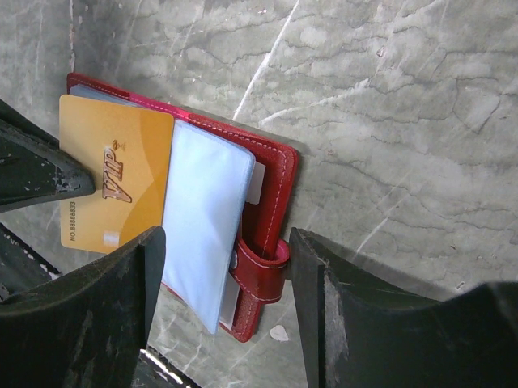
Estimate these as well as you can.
> Measured only along the gripper's pointing direction, how far away from the fingertips is the gold credit card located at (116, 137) in centimeters? Tell me briefly.
Around 4.9 centimeters forward.
> Compute the lateral displacement of the gold credit card from the center of the fingertips. I need it in centimeters. Tell me briefly.
Approximately 5.5 centimeters to the left.
> Say whether the wallet located at (261, 250) is less than 4 centimeters from the pincer tips.
Yes
